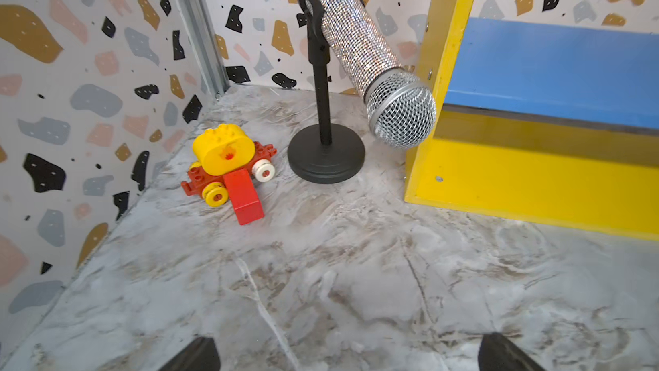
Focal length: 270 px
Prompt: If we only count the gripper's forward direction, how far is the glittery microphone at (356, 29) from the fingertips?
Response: About 0.174 m

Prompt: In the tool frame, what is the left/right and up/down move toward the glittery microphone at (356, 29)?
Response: Right by 0.005 m; up by 0.101 m

